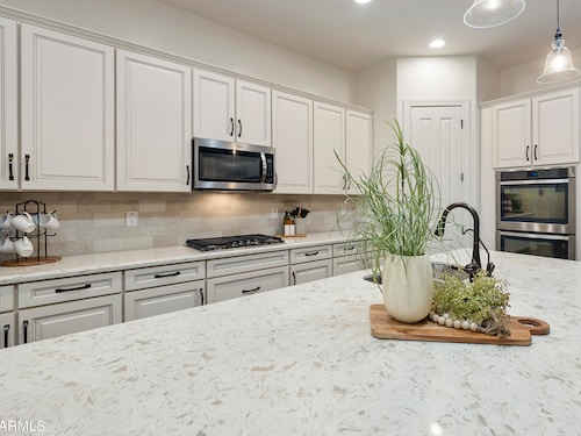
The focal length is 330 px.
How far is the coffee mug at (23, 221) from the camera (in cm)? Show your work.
Endpoints: (11, 224), (35, 224)
Physical size ≈ 13.9 cm
Apparent size = 35 - 11 = 24 px
Depth = focal length * physical size / apparent size = 330 * 13.9 / 24 = 191.1 cm
